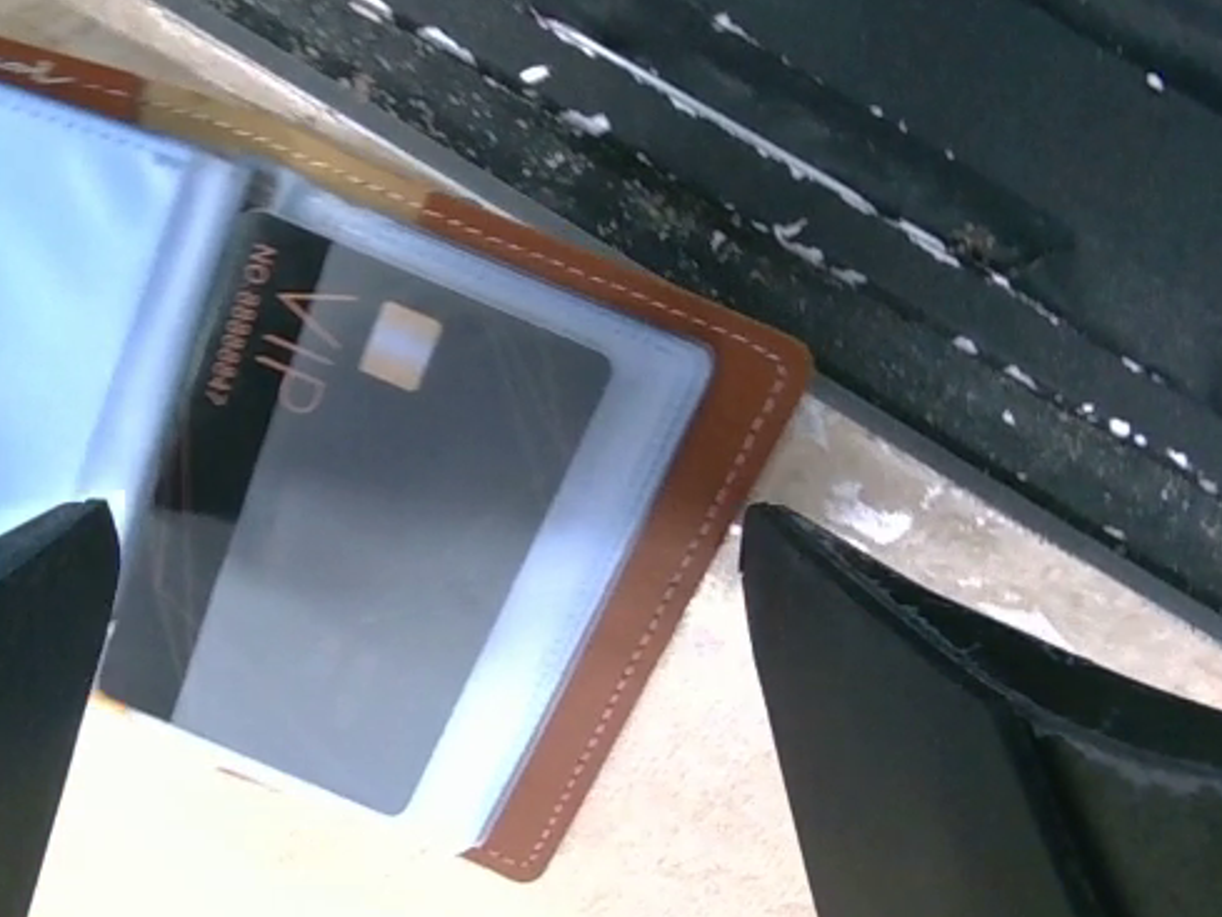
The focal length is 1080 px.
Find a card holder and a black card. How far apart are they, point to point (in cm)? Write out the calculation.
Card holder: pixel (521, 348), depth: about 13.8 cm
Black card: pixel (388, 406), depth: about 14.2 cm
Difference across the image: about 1.9 cm
Depth difference = 14.2 - 13.8 = 0.4 cm
Straight-line distance = sqrt(difference across the image^2 + depth difference^2) = sqrt(1.9^2 + 0.4^2) = 1.9 cm
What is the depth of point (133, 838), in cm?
19.5
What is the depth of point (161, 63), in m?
0.15
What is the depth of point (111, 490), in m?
0.15
